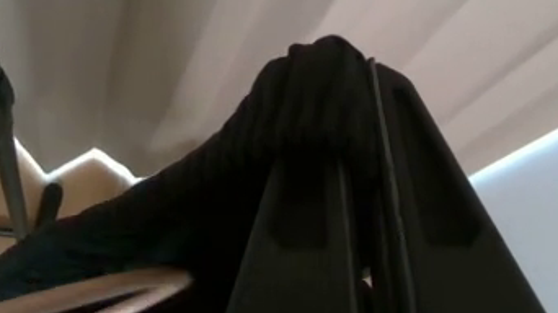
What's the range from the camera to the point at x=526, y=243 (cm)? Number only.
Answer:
115.8
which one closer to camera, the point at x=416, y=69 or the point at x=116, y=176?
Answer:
point at x=416, y=69
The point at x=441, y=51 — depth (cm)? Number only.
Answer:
83.0
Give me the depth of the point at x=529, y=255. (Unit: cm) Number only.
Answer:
115.0
